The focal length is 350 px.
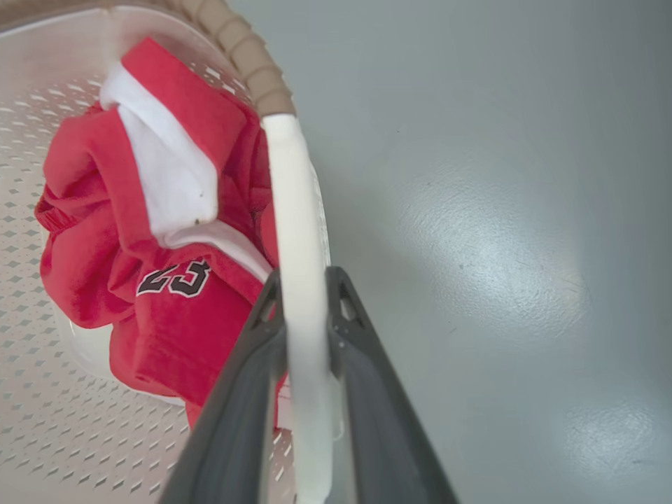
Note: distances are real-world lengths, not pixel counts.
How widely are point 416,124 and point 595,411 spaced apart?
196 millimetres

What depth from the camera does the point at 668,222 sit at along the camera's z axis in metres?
0.20

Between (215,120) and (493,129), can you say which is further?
(493,129)

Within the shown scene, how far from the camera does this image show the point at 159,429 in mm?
215

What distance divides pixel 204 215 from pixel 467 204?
0.502ft

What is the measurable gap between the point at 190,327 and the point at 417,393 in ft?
0.51

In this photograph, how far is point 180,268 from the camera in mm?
148

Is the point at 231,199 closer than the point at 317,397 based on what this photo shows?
No

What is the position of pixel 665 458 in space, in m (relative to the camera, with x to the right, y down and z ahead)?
(0.187, 0.118, 0.207)

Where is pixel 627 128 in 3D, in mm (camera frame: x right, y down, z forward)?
(153, -65, 194)

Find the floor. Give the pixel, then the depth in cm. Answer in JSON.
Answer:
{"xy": [497, 260], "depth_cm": 21.2}

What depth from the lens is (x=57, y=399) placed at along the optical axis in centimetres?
22.1

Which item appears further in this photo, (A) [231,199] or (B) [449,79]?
(B) [449,79]

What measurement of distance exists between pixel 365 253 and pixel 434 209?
4.9cm

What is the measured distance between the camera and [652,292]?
201 mm

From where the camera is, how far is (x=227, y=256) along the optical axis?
0.480ft

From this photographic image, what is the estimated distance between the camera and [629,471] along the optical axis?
0.21m

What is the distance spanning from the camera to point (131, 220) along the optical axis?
126mm
